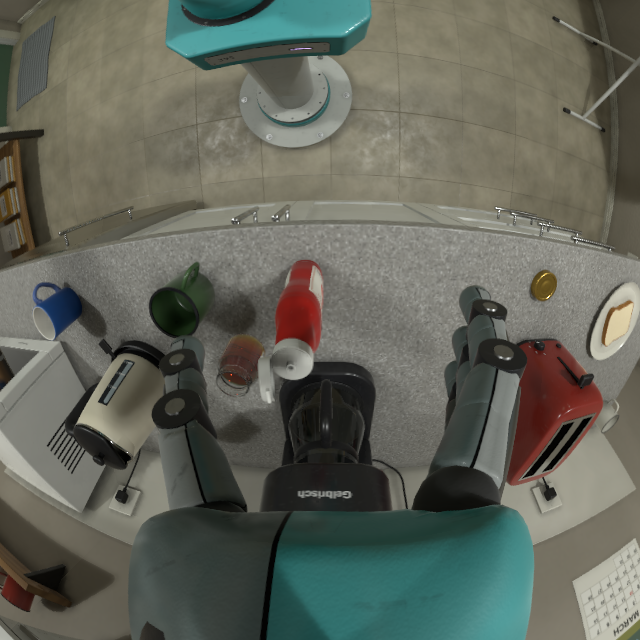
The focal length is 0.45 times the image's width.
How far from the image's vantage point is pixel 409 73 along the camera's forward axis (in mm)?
882

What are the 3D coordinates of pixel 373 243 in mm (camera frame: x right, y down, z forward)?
(77, -111, 399)

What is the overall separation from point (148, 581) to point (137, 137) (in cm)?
164.3

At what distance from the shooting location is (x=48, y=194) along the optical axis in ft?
3.654

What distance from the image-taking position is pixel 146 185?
1.154 meters

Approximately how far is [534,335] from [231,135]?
52.44 inches

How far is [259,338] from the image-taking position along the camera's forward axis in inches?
19.14

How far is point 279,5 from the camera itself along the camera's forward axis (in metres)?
0.222

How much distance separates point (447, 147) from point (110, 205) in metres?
1.747

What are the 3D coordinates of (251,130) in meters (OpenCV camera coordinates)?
(-0.292, -0.807, 1.010)

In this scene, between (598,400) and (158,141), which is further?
(158,141)

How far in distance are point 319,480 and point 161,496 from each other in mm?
578

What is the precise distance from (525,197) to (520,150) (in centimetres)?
24.9

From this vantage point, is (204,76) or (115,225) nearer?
(115,225)

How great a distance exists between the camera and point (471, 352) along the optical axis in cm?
7.6

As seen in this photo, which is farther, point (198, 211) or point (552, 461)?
point (198, 211)

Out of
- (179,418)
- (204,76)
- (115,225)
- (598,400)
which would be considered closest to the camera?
(179,418)

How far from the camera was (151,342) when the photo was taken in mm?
502

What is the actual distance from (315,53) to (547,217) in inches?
59.70

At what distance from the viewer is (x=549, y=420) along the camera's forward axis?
33.9cm

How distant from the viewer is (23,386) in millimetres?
370

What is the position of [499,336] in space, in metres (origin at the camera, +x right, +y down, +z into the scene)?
(0.054, 0.005, 0.075)

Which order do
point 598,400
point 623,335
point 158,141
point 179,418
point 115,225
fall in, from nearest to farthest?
point 179,418
point 598,400
point 623,335
point 115,225
point 158,141
